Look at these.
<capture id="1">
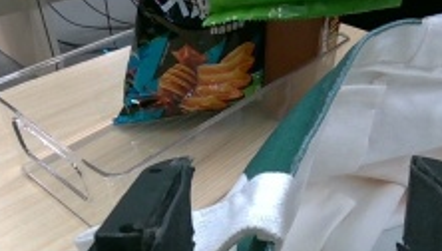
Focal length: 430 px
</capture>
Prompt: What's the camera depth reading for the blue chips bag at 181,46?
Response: 35 centimetres

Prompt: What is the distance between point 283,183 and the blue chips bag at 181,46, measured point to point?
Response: 23 centimetres

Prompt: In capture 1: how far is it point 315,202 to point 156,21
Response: 18 centimetres

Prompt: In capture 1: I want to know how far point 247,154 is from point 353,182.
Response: 10 centimetres

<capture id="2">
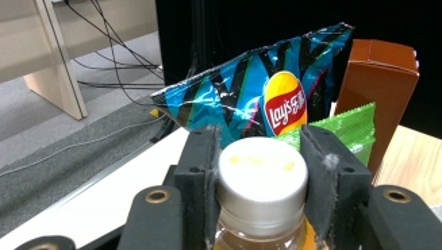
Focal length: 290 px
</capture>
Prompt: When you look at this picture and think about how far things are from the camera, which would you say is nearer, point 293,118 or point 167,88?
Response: point 167,88

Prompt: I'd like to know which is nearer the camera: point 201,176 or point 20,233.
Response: point 201,176

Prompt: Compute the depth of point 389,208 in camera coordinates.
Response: 6 centimetres

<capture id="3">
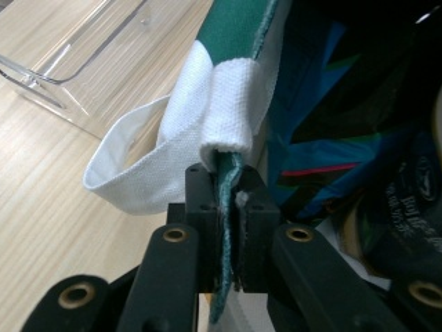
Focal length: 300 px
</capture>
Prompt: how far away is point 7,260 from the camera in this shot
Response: 20 centimetres

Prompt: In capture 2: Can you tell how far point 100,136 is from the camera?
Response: 146 centimetres

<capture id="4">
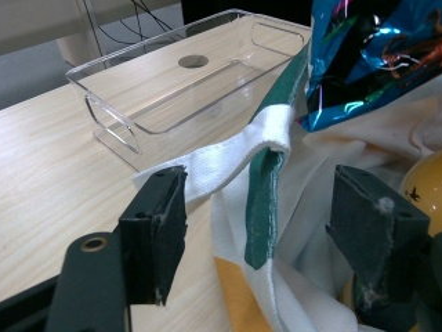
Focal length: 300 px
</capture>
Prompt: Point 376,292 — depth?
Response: 7 centimetres

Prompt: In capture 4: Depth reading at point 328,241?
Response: 23 centimetres

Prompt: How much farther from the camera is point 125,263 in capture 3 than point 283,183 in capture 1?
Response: 5 centimetres

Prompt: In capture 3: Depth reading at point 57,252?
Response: 19 centimetres

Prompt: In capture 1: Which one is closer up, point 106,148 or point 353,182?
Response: point 353,182

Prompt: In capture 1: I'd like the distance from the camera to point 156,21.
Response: 34 centimetres

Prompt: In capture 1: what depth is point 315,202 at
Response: 30 centimetres

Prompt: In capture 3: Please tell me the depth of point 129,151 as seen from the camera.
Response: 22 centimetres

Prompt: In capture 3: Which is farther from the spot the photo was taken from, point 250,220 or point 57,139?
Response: point 57,139

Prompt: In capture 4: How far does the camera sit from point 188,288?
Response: 22 centimetres

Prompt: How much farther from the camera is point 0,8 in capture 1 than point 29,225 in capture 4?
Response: 124 centimetres

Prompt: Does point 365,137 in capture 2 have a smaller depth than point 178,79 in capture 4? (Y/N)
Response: Y

